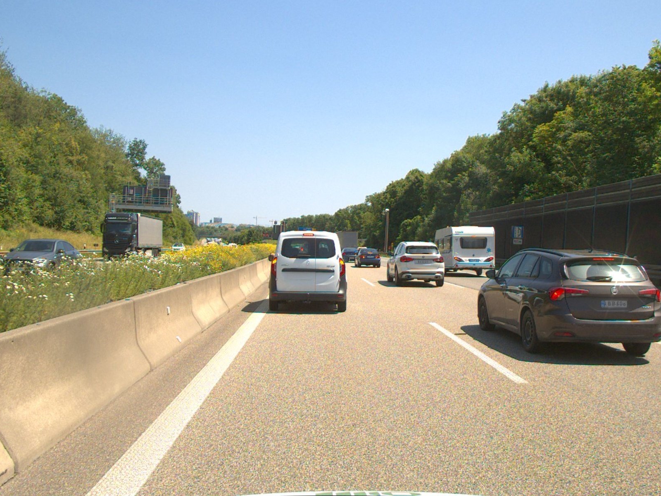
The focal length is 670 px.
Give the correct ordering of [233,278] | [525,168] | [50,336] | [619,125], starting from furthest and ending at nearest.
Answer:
[525,168] > [619,125] > [233,278] > [50,336]

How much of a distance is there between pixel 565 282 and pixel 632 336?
1.04 meters

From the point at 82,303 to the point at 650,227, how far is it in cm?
2923

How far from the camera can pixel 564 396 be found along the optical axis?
275 inches

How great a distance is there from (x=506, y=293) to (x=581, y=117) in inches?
1699

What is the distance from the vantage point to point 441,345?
34.2 feet

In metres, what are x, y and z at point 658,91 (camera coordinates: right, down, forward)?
(20.22, -9.15, 40.95)

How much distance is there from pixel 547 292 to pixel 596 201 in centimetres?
3005

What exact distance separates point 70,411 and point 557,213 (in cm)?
4059

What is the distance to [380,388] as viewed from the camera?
23.6ft

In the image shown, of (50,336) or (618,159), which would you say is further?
(618,159)

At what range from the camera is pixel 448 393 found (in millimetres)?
7008

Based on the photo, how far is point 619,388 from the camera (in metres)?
7.29

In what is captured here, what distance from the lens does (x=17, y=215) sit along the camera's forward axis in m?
70.3

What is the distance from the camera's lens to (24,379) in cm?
476

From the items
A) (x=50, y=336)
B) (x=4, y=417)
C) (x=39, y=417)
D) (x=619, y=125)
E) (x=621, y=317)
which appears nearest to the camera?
(x=4, y=417)

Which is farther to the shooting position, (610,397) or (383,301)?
(383,301)

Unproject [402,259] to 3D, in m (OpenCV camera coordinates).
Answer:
(2.73, 0.43, 25.48)

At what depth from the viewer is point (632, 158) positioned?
42.2m

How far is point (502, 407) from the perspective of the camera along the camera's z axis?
20.7 feet

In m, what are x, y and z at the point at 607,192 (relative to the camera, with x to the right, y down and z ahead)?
(14.77, -2.84, 35.54)

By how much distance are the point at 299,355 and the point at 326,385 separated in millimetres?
1907

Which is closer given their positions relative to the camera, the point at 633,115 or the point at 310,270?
the point at 310,270
